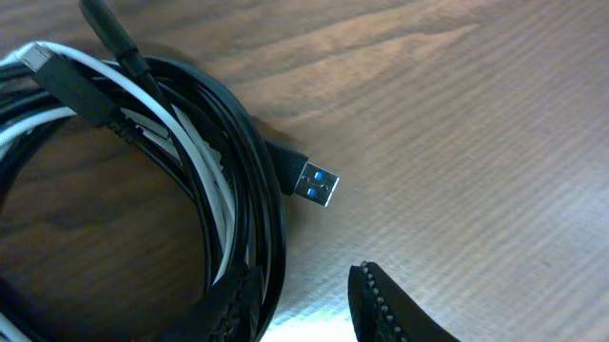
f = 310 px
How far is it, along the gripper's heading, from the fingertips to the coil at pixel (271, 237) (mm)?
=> 13 mm
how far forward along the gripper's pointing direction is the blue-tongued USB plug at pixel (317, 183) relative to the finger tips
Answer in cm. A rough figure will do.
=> 4 cm
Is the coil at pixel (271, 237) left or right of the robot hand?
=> left
